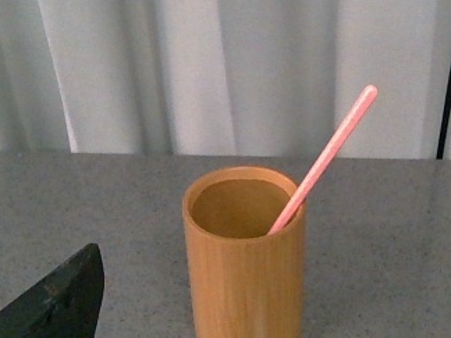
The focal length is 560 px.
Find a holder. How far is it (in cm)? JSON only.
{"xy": [244, 273], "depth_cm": 33.6}
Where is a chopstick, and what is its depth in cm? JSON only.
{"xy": [325, 157], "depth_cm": 33.5}
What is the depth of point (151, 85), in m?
0.66
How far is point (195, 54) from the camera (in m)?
0.59
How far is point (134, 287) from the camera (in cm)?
47.1
